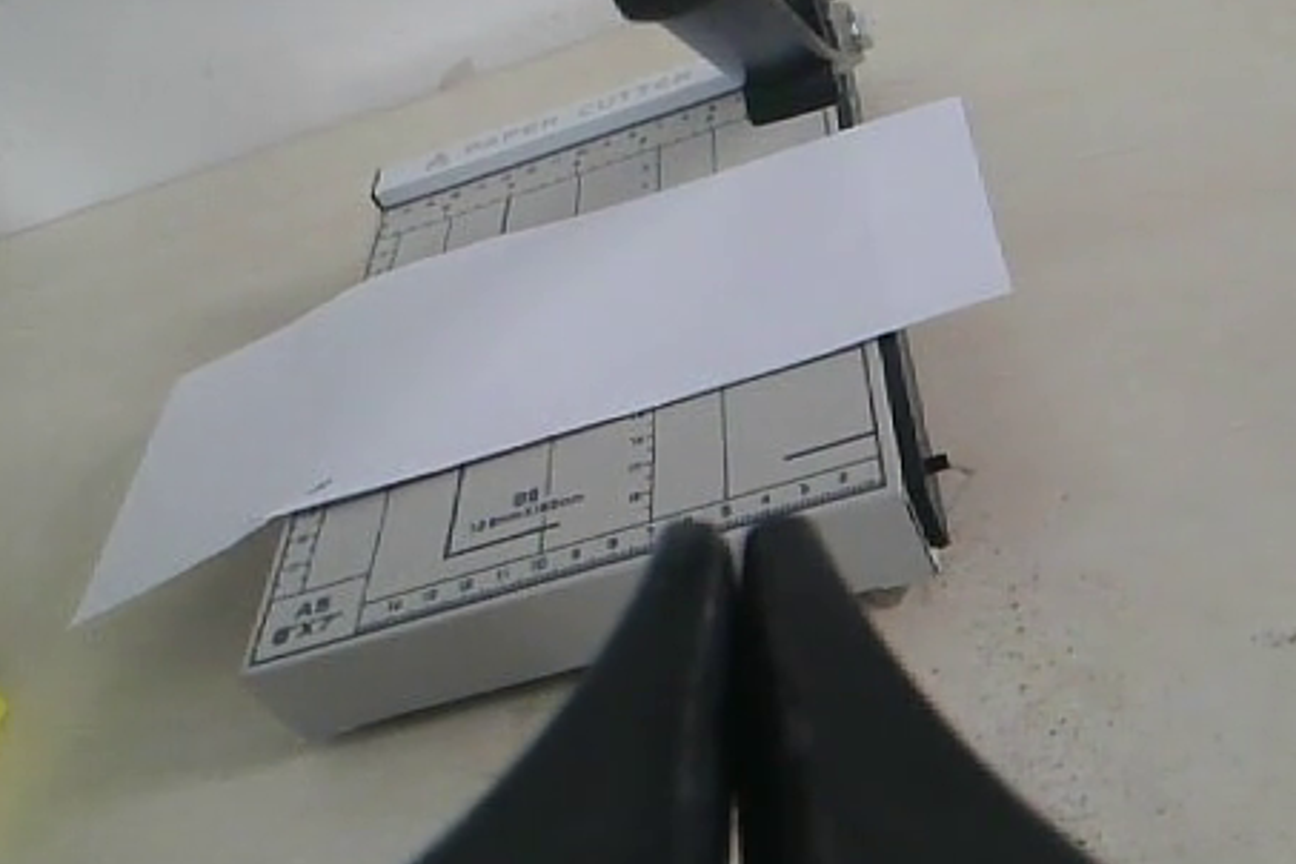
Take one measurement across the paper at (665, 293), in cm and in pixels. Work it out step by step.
True size ≈ 28.0 cm
Endpoints: (133, 482), (980, 182)
Size in the image = sqrt((980 - 133)^2 + (482 - 182)^2) = 899 px
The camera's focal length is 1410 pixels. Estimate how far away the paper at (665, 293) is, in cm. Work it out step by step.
Depth = focal length * true size / size in the image = 1410 * 28.0 / 899 = 43.9 cm
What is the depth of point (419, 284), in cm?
47.5
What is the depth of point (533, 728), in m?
0.363
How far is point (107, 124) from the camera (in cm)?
67.0
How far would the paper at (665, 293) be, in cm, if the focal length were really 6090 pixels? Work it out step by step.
Depth = focal length * true size / size in the image = 6090 * 28.0 / 899 = 189.7 cm
